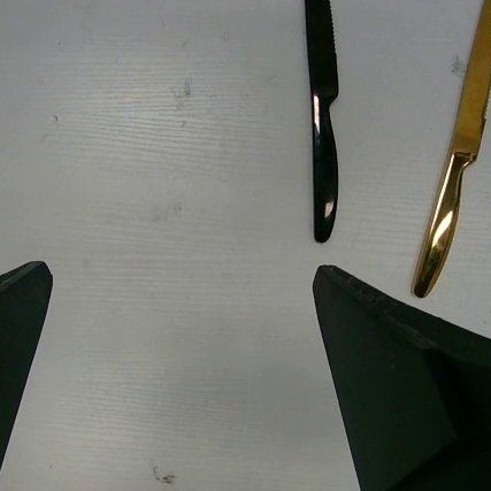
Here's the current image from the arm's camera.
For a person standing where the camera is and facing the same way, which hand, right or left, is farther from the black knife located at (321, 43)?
Left.
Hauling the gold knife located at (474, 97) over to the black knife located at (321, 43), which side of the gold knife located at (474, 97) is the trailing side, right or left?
Right.
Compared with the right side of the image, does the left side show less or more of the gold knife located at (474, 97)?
Less.
